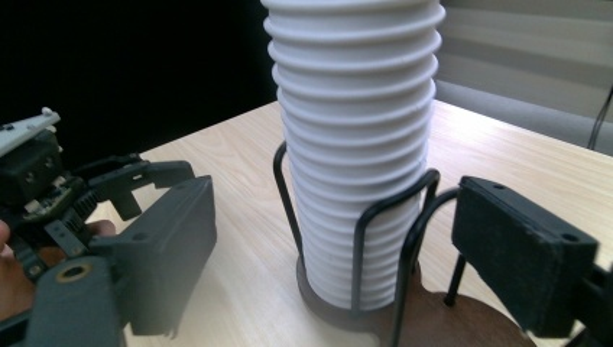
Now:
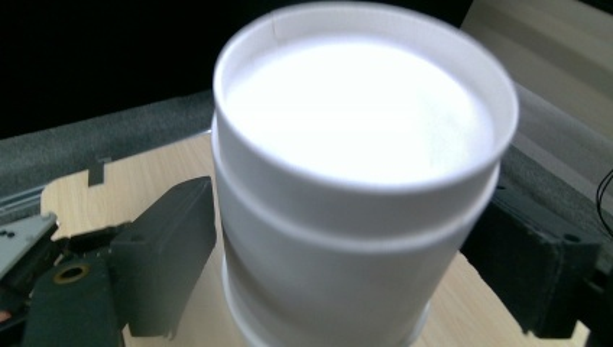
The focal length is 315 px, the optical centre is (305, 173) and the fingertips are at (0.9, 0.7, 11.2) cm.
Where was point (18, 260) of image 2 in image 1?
[15, 146]
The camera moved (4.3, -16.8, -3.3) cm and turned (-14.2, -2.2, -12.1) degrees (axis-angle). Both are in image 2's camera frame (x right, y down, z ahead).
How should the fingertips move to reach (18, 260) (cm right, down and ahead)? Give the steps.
In image 1: (15, 146)
Lens distortion: small
Without the rotation = (15, 146) rotated by (14.2, 2.2, 12.1) degrees = (36, 3)
Disparity in y = 3 - 260 = -257 px
Pixels from centre = 3 - 173 = -170 px
Depth = (focal length * move down - pixels from centre * move ahead) / disparity = (315 * (-16.8) - (-170) * (-3.3)) / (-257) = (-5292 - 561) / (-257) = -5853 / (-257) = 22.8 cm
Right of the camera ~ -21.0 cm
Down from the camera ~ 6.4 cm
Offset = (right, down, depth) - fingertips = (-21.0, 6.4, 22.8) - (0.9, 0.7, 11.2) = (-21.9, 5.7, 11.6) cm
Between the fingers? no
